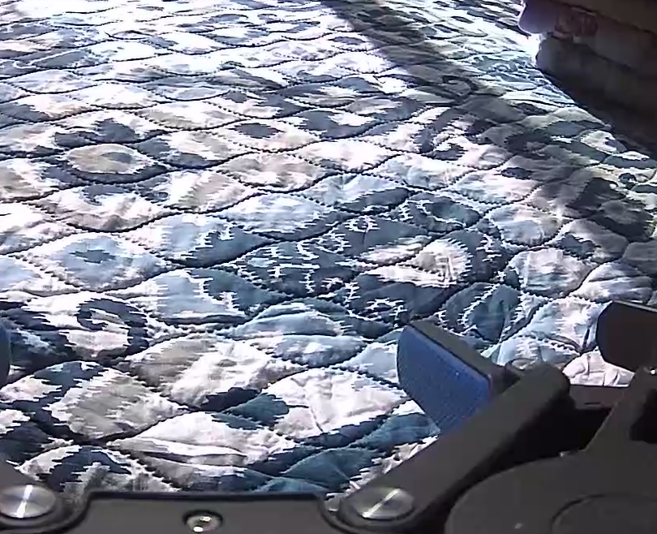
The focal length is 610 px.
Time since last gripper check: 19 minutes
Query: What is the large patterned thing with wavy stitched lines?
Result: It's a quilt with a blue, white and beige pattern.
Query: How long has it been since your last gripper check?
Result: It has been 19 minutes since my last gripper check.
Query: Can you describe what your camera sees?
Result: A patterned quilted cover fills most of the view, with bright sunlight and some shadow falling across it. Parts of my dark gripper show along the bottom, and something dark and reddish-brown sits in the top right corner.
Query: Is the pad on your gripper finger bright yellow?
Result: No, it's blue.
Query: i need the depth for the spot at pixel 212,407
Use a full sentence.
Result: By my estimate, the spot at pixel 212,407 is 276 millimetres from the camera.
